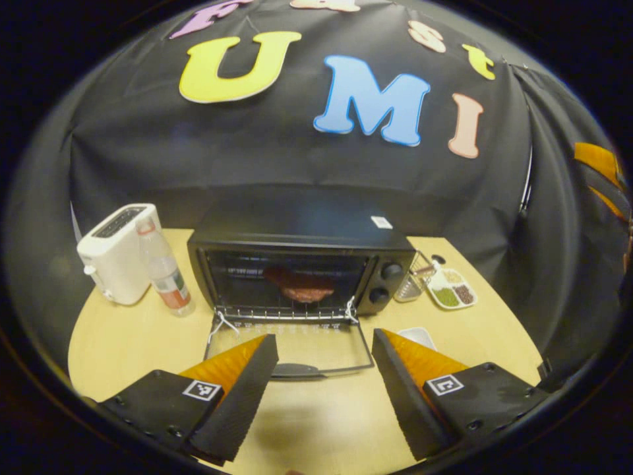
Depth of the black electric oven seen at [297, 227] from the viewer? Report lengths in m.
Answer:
0.327m
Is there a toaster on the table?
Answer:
Yes, a white toaster stands on the left side of the table.
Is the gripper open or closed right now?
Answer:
The gripper is open, with a clear gap between its two fingers.
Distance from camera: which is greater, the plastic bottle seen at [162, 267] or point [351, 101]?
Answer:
point [351, 101]
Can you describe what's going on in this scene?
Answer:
A black countertop oven sits on a light wooden table with its door open and something reddish-brown inside. A white toaster and a clear bottle stand to its left, and a grater and a divided white dish are to its right. Colorful letters hang on a black cloth behind it, and two gripper fingers reach in from the bottom.
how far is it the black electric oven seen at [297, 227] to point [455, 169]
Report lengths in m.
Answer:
0.695m
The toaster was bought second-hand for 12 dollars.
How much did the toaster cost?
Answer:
12 dollars
